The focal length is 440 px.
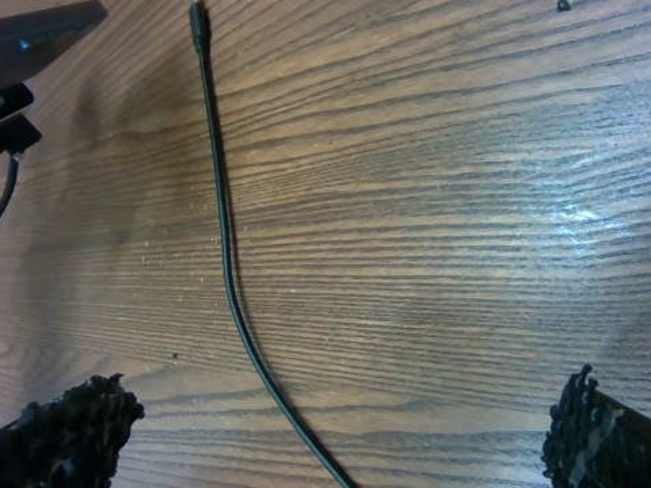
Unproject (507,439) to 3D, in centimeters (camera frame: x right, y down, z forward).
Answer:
(6.9, 7.4, 16.2)

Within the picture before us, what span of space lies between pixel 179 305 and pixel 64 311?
15.8 centimetres

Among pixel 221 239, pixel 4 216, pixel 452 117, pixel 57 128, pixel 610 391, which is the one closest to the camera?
pixel 610 391

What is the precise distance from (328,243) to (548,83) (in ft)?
0.366

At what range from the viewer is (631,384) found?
13.8cm

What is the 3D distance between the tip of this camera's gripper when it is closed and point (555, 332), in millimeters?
95

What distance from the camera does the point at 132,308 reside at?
31.1 centimetres

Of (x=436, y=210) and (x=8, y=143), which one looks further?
(x=8, y=143)

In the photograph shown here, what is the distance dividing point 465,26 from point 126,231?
0.251 meters

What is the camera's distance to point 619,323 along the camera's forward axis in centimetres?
14.0

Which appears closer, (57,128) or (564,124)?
(564,124)

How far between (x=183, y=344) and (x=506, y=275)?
0.201m

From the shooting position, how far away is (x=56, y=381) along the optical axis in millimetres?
385

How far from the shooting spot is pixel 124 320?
1.041 feet

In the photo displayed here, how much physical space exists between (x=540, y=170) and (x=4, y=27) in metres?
0.235

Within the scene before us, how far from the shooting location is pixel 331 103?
0.674 feet

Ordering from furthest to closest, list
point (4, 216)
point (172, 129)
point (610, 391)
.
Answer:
point (4, 216)
point (172, 129)
point (610, 391)

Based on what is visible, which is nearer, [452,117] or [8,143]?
[452,117]

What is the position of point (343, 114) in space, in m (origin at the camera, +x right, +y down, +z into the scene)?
(0.009, -0.059, 0.201)

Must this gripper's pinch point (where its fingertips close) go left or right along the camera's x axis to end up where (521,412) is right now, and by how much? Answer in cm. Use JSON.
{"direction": "right", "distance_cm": 6.8}

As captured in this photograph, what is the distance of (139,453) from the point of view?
311 millimetres

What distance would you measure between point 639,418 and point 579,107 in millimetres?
110

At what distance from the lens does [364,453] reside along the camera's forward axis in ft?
0.657

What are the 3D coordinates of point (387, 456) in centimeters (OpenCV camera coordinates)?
(2.7, 9.4, 19.3)

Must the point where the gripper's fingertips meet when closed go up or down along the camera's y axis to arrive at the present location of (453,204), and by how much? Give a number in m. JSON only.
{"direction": "up", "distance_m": 0.050}

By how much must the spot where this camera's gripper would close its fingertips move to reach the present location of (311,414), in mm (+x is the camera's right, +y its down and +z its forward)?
(-11, 50, 123)

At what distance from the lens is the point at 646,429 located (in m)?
0.069
